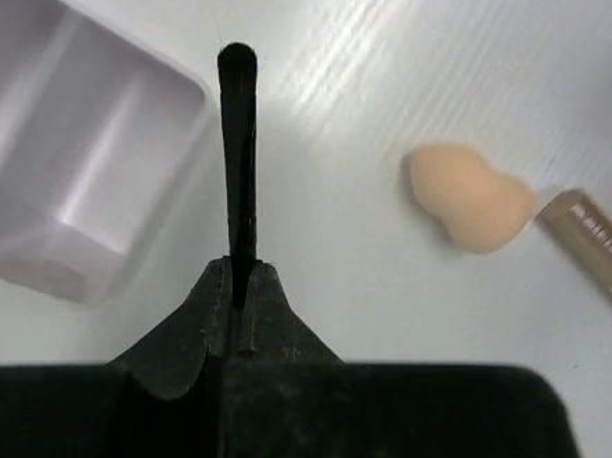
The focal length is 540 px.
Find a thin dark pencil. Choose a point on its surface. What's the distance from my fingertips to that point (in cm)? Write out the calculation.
Where the fingertips would meet: at (246, 273), depth ≈ 14.9 cm
Thin dark pencil: at (237, 150), depth ≈ 13.4 cm
Forward = object depth - fingertip depth = 13.4 - 14.9 = -1.5 cm
Right of the fingertips ≈ -0.2 cm
Down from the fingertips ≈ -3.2 cm
Total distance = √(forward² + right² + down²) = √((-1.5)² + (-0.2)² + (-3.2)²) = 3.5 cm
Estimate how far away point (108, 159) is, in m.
0.26
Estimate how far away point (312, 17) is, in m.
0.25
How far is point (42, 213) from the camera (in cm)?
23.7
